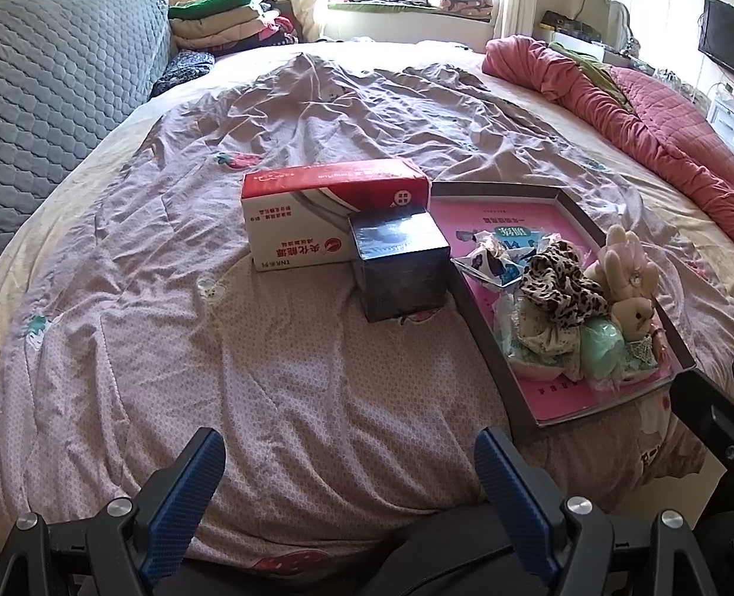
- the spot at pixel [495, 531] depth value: 17.8 cm
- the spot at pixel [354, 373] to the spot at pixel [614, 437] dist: 24.2 cm
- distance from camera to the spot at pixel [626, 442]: 25.2 cm
